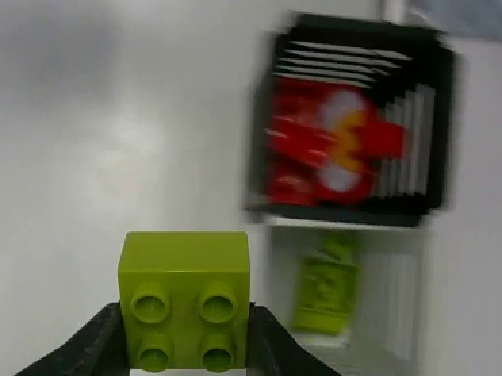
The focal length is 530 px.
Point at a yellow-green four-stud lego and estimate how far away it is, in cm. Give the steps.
Location: (184, 282)
Endpoints: (184, 233), (184, 368)
Span in pixels = 368 - 233 = 135 px
Physical span ~ 3.5 cm
Depth = focal length * physical span / span in pixels = 530 * 3.5 / 135 = 13.7 cm
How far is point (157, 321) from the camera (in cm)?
12.6
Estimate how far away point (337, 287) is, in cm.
32.4
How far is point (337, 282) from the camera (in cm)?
32.4
